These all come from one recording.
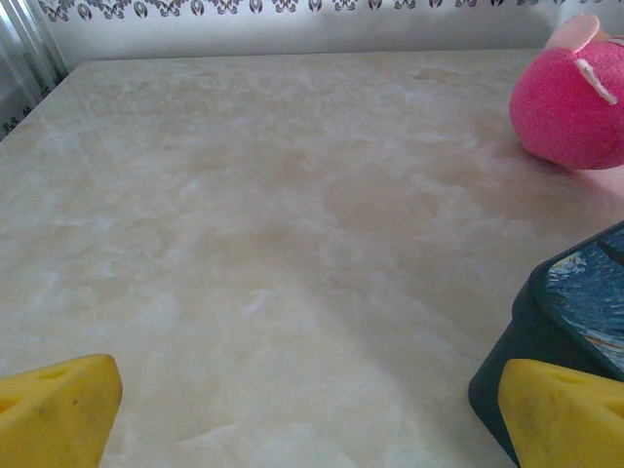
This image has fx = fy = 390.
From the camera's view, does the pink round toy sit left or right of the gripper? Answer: right
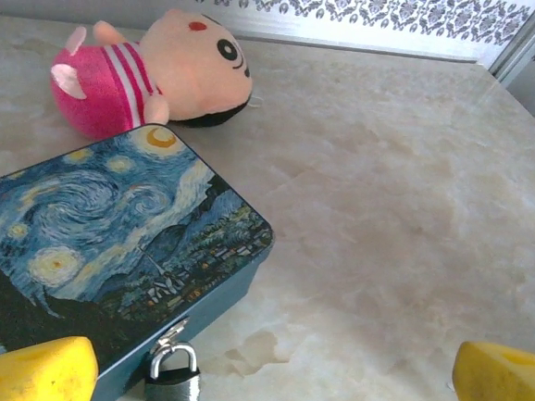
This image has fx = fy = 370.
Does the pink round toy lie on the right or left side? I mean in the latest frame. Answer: left
